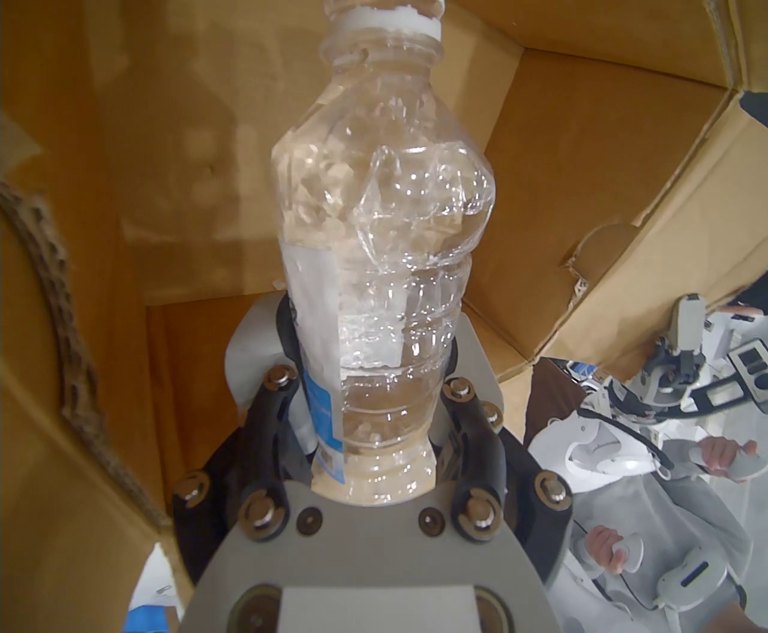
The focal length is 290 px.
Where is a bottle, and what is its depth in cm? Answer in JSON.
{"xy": [377, 210], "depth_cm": 6.7}
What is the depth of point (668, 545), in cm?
53.4
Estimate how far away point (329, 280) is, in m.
0.075
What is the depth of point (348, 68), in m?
0.067
